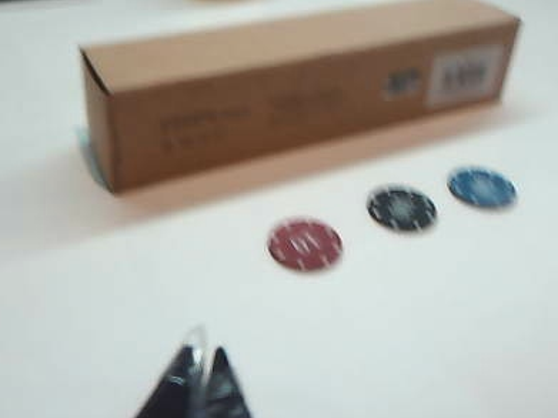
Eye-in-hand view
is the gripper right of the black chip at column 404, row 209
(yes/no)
no

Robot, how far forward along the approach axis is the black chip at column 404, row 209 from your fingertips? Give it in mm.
Around 230 millimetres forward.

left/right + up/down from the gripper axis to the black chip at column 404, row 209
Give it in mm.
The gripper should go 87 millimetres to the right and 144 millimetres down.

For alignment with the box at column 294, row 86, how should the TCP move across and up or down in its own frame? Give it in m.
The alignment correction needed for the box at column 294, row 86 in the gripper frame is 0.025 metres to the right and 0.093 metres down.

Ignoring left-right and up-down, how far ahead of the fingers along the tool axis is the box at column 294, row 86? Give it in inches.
11.1 inches along the approach axis.

